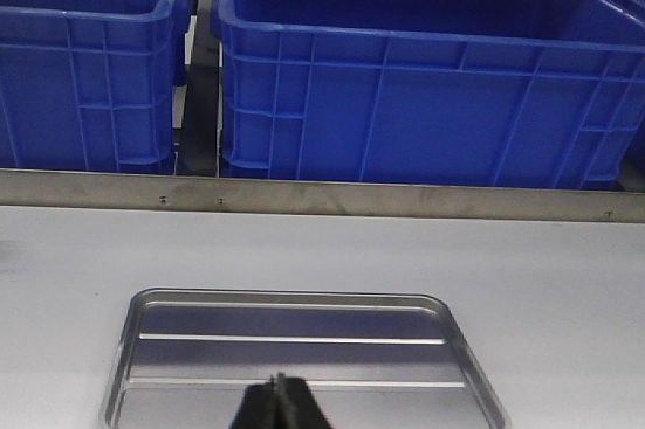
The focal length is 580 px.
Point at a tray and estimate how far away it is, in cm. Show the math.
Location: (391, 371)
Opposite edges: (115, 366), (480, 368)
Apparent span = √((480 - 115)² + (368 - 366)²) = 365 px
Physical span ≈ 23.9 cm
Depth = focal length · physical span / apparent span = 580 · 23.9 / 365 = 38.0 cm
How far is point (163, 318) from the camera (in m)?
0.418
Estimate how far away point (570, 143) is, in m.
0.569
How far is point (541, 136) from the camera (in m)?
0.565
